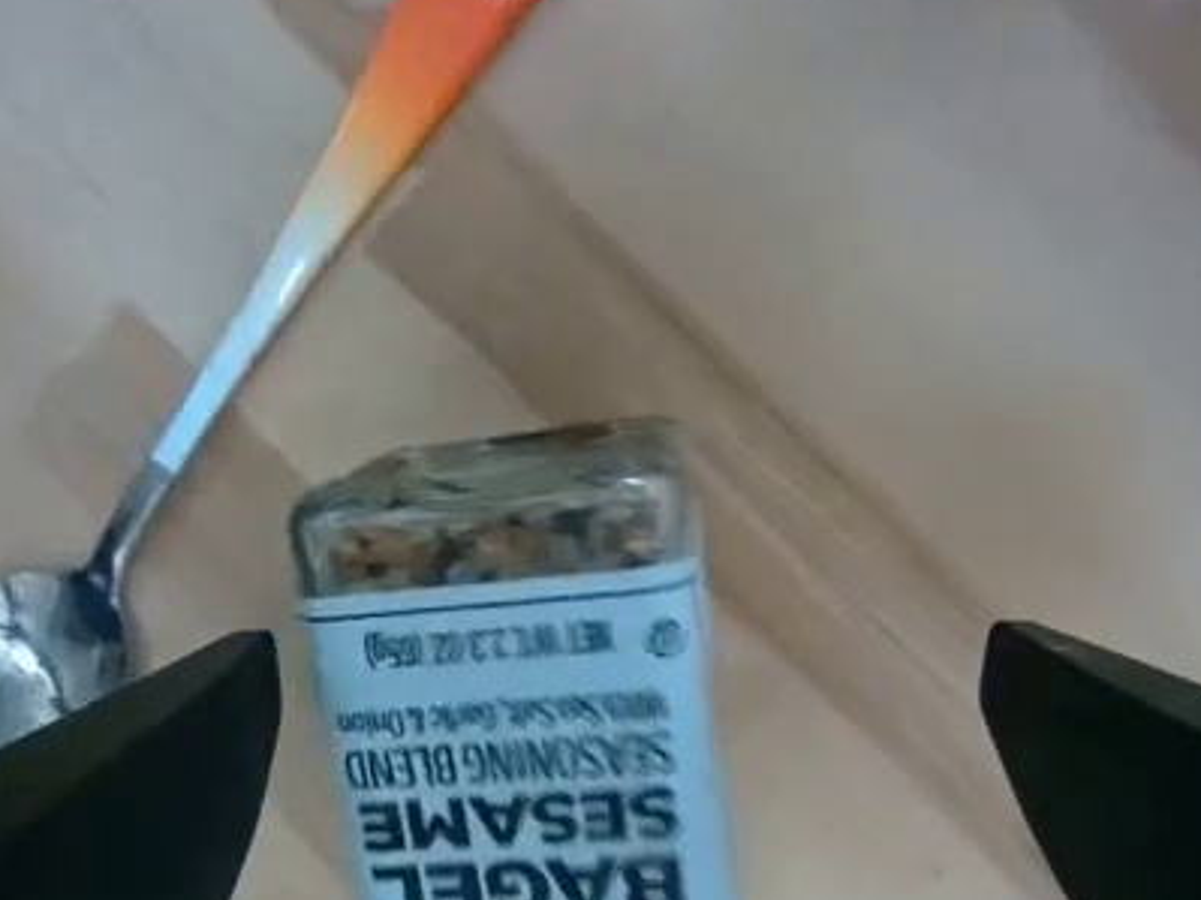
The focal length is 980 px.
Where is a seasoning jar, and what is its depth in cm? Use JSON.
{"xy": [498, 555], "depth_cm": 9.7}
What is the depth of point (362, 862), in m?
0.105
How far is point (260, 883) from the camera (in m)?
0.159
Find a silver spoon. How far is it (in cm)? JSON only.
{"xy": [16, 657], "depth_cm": 13.9}
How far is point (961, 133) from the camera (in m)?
0.122
